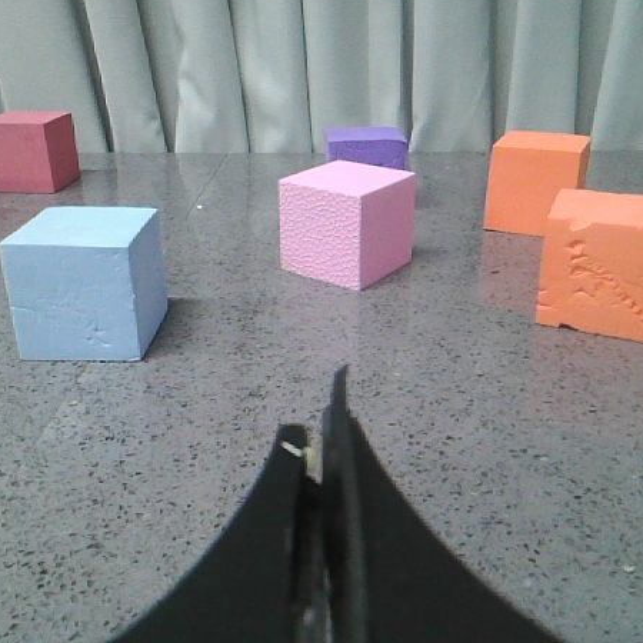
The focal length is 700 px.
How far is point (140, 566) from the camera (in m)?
0.223
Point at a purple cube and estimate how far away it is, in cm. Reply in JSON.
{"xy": [379, 146], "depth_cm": 53.3}
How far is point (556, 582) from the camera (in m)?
0.215
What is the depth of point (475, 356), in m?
0.342
